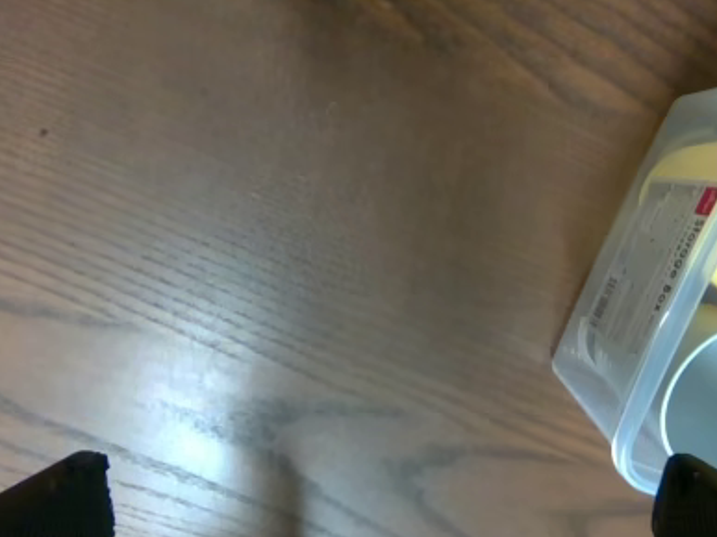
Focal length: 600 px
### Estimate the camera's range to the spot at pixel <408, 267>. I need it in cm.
about 31.1 centimetres

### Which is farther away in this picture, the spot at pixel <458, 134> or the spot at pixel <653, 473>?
the spot at pixel <458, 134>

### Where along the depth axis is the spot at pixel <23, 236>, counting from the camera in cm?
about 29.1 centimetres

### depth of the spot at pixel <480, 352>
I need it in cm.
about 32.5 centimetres

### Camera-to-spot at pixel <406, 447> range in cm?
about 33.4 centimetres

